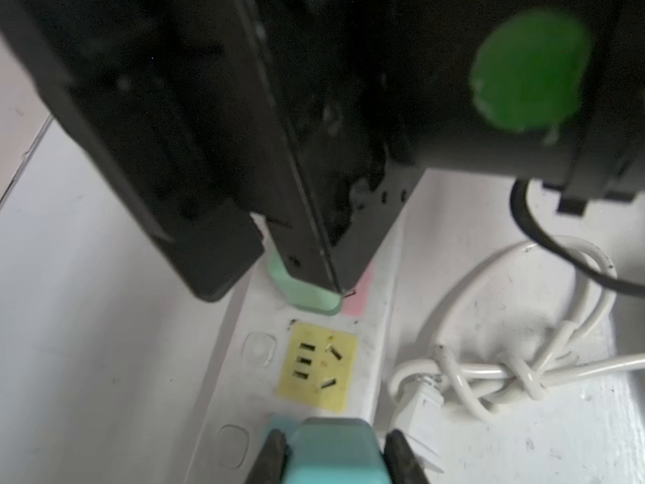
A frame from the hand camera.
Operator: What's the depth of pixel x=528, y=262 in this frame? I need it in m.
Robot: Estimated at 0.190 m.
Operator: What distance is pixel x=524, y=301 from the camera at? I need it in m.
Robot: It's roughly 0.182 m from the lens.
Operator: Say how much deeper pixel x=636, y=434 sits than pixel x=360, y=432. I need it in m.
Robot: by 0.057 m
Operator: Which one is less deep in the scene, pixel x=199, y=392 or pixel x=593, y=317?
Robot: Pretty sure it's pixel x=593, y=317.
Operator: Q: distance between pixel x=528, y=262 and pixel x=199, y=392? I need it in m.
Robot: Estimated: 0.204 m.
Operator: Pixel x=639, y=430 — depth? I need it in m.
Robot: It's 0.149 m away.
